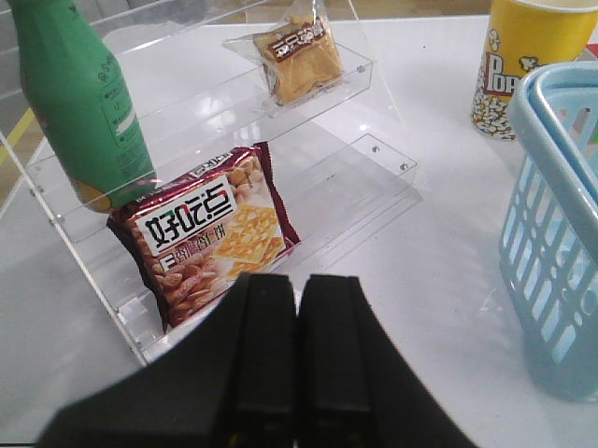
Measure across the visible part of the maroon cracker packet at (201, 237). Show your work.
Real size ≈ 13.6 cm
Edge pixels: (140, 271), (279, 196)
Apparent size = √((279 − 140)² + (271 − 196)²) = 158 px
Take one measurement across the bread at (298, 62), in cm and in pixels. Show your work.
Real size ≈ 7.2 cm
Edge pixels: (276, 26), (316, 91)
Apparent size = √((316 − 276)² + (91 − 26)²) = 76 px
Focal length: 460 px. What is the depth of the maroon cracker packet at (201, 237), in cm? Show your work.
Distance from the camera = focal length × real size ÷ apparent size = 460 × 13.6 ÷ 158 = 39.6 cm
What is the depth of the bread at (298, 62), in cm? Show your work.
Distance from the camera = focal length × real size ÷ apparent size = 460 × 7.2 ÷ 76 = 43.6 cm
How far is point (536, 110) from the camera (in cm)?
32.2
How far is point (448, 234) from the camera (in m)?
0.49
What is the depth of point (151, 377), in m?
0.07
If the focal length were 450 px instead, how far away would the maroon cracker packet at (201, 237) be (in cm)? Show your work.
Distance from the camera = focal length × real size ÷ apparent size = 450 × 13.6 ÷ 158 = 38.7 cm
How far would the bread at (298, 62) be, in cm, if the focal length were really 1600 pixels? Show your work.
Distance from the camera = focal length × real size ÷ apparent size = 1600 × 7.2 ÷ 76 = 151.6 cm
